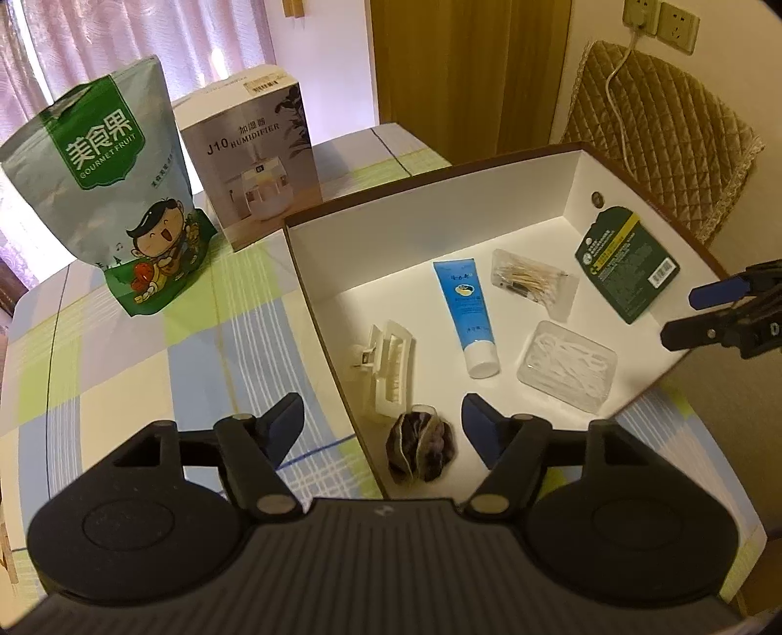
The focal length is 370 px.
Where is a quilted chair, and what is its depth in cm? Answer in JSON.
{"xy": [655, 137], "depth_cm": 48.8}
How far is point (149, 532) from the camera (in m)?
0.044
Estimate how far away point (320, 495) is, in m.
0.262
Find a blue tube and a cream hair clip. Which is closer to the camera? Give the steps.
Blue tube: pixel (467, 310), depth ≈ 32.9 cm
Cream hair clip: pixel (388, 364), depth ≈ 28.7 cm
Comparison: 28.7 < 32.9
Closer: cream hair clip
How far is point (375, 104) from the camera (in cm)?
56.1
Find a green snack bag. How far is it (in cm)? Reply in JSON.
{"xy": [117, 195], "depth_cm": 27.6}
